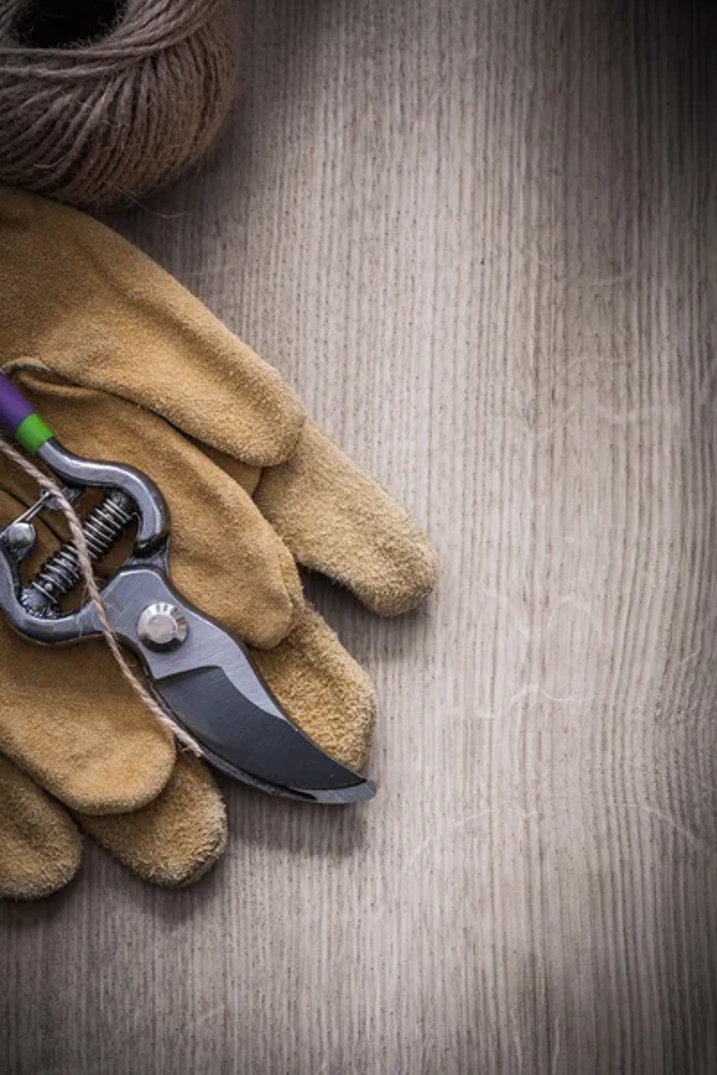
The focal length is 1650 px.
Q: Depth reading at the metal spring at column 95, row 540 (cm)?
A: ~42.7 cm.
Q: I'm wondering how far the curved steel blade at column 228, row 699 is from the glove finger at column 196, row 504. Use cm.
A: ~5.2 cm.
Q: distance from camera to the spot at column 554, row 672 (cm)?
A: ~44.9 cm.
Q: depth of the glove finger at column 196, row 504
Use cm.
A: ~43.4 cm.
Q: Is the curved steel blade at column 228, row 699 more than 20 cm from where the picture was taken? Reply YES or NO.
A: YES.
